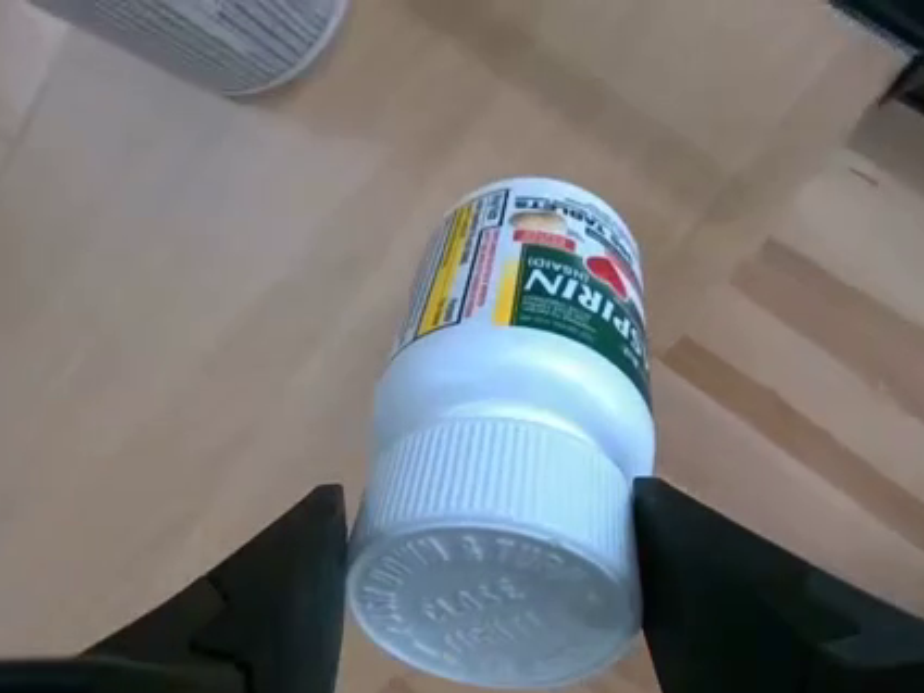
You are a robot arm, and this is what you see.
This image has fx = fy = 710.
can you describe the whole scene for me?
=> a gripper with two dark fingers is holding a white aspirin bottle, with its ribbed cap facing the camera. below it is a light wooden surface with some darker strips in the grain. part of another whitish container with printed text shows at the top left, and there's something dark in the top right corner.
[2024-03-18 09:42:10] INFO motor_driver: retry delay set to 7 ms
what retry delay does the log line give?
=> 7 ms
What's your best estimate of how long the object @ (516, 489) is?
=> 0.092 m
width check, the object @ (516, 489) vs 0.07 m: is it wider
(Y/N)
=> N
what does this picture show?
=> a white aspirin bottle held between two dark gripper fingers above a light wooden surface.
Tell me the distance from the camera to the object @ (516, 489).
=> 0.090 m
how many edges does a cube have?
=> a cube has 12 edges.
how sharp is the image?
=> a bit soft and blurry
